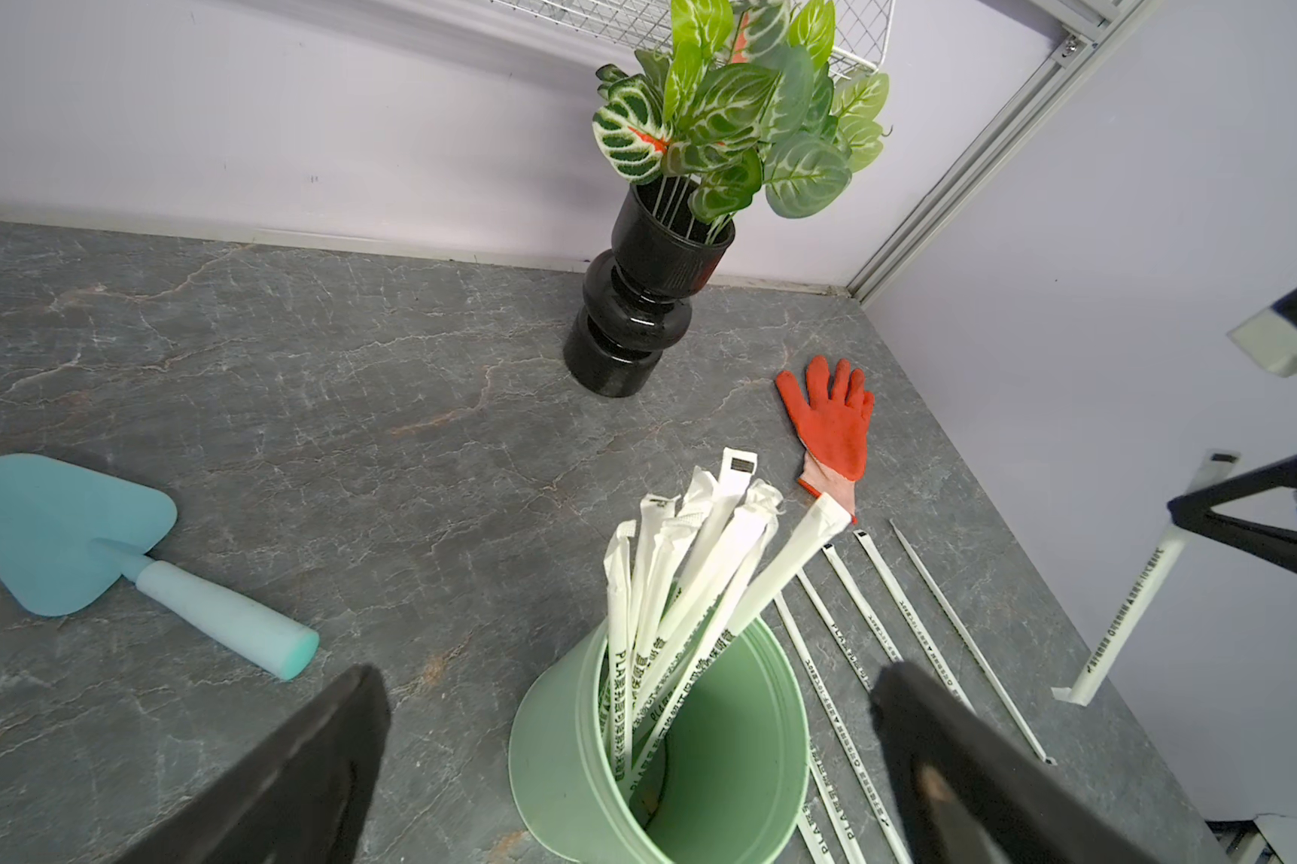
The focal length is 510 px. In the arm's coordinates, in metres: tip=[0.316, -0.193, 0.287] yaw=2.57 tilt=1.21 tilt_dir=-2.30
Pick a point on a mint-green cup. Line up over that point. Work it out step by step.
Mint-green cup: at (732, 796)
Going straight down, the gripper lands at: (439, 811)
Offset right in the image ≈ 0.125 m
Offset up in the image ≈ 0.001 m
Image right, in the arm's axes = (cos(yaw), sin(yaw)) = (cos(2.57), sin(2.57)) = (-0.841, 0.541)
Image up, in the arm's axes = (-sin(yaw), cos(yaw)) = (-0.541, -0.841)
Move = offset right · image right + offset up · image up = 0.125 · (-0.841, 0.541) + 0.001 · (-0.541, -0.841) = (-0.106, 0.067) m
New position = tip + move = (0.316, -0.193) + (-0.106, 0.067) = (0.210, -0.126) m
Length of the move = √((-0.106)² + 0.067²) = 0.125 m
Lined up before the move (within 0.02 m)? 0.125 ≥ 0.02, so no
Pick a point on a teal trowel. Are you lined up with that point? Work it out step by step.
Teal trowel: at (65, 527)
Going straight down, the gripper lands at: (439, 811)
Offset right in the image ≈ -0.233 m
Offset up in the image ≈ 0.115 m
Image right, in the arm's axes = (cos(yaw), sin(yaw)) = (cos(2.57), sin(2.57)) = (-0.841, 0.541)
Image up, in the arm's axes = (-sin(yaw), cos(yaw)) = (-0.541, -0.841)
Move = offset right · image right + offset up · image up = -0.233 · (-0.841, 0.541) + 0.115 · (-0.541, -0.841) = (0.134, -0.223) m
New position = tip + move = (0.316, -0.193) + (0.134, -0.223) = (0.450, -0.416) m
Length of the move = √(0.134² + (-0.223)²) = 0.260 m
Lined up (within 0.02 m)? 0.260 ≥ 0.02, so no
